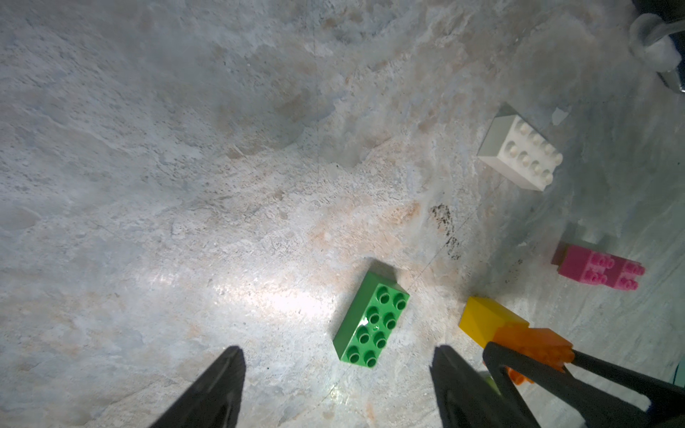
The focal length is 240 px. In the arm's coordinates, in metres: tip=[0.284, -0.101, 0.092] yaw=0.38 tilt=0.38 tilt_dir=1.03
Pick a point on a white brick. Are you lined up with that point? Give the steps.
White brick: at (521, 152)
Spot straight below the gripper: (302, 264)
Offset right in the image ≈ 0.169 m
Offset up in the image ≈ 0.075 m
Image right, in the arm's axes = (cos(yaw), sin(yaw)) = (cos(0.38), sin(0.38)) = (0.929, 0.371)
Image up, in the arm's axes = (-sin(yaw), cos(yaw)) = (-0.371, 0.929)
Move = offset right × image right + offset up × image up = 0.169 × (0.929, 0.371) + 0.075 × (-0.371, 0.929) = (0.129, 0.132) m
New position = tip + move = (0.284, -0.101) + (0.129, 0.132) = (0.413, 0.031) m
Distance to move = √(0.129² + 0.132²) = 0.185 m
Lined up (within 0.02 m)? 0.185 ≥ 0.02, so no
